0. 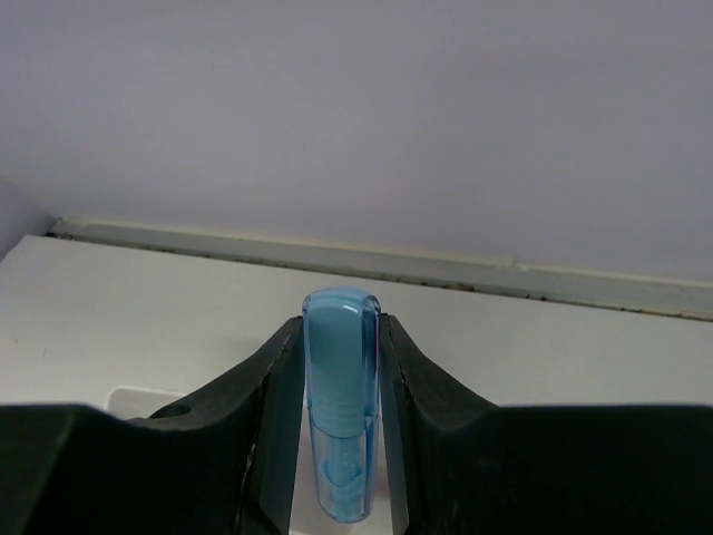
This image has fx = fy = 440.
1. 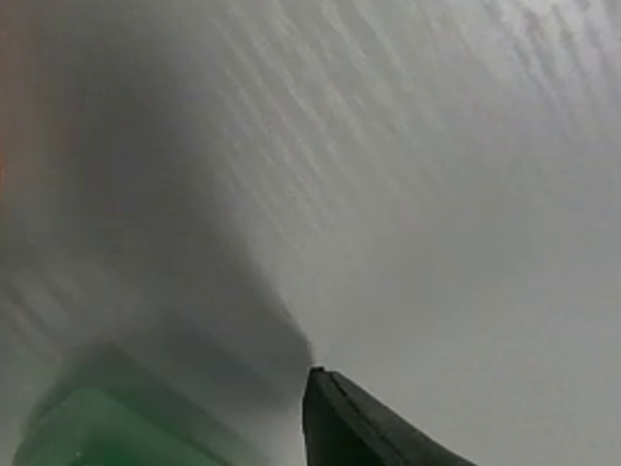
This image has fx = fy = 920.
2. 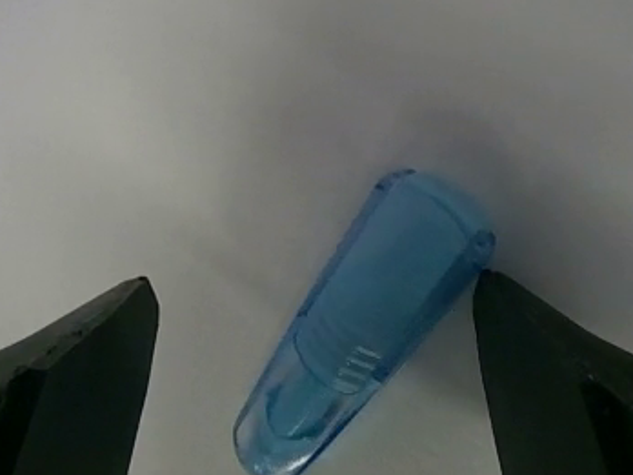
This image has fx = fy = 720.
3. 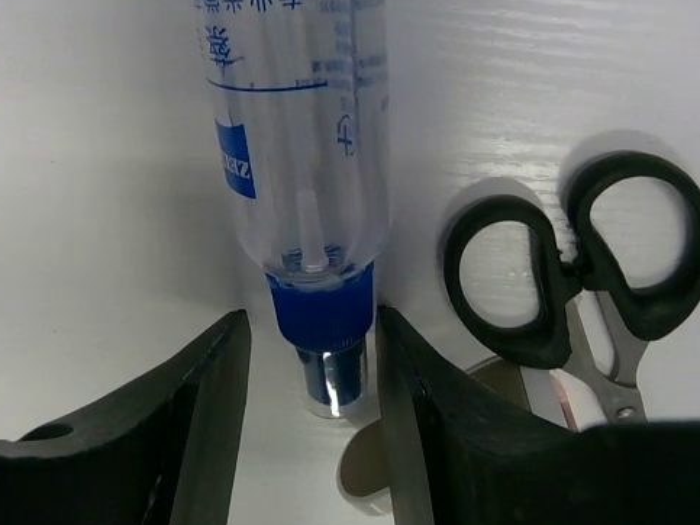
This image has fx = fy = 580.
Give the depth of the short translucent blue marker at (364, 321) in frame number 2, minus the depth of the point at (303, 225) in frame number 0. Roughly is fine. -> -28cm
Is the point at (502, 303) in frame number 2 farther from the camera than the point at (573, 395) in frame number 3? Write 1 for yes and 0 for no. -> 0
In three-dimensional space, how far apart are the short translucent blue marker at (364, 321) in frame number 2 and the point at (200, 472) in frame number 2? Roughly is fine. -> roughly 7cm
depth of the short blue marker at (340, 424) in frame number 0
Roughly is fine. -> roughly 14cm
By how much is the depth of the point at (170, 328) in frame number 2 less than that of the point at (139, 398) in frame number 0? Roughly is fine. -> 3cm
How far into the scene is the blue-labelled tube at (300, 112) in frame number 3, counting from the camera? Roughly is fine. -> roughly 9cm
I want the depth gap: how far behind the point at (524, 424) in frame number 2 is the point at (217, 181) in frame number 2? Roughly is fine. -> roughly 6cm
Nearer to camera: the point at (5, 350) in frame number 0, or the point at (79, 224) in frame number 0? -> the point at (5, 350) in frame number 0
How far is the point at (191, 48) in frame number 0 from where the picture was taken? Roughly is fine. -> roughly 29cm
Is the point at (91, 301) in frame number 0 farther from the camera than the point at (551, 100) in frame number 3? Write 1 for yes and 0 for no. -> 1
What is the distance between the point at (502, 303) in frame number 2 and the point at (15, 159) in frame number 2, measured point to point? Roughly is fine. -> roughly 14cm
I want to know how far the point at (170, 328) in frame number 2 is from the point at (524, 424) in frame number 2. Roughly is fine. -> roughly 10cm
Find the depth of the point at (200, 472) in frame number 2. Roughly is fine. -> roughly 19cm
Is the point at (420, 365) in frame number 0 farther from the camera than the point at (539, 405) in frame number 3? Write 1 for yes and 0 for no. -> 0
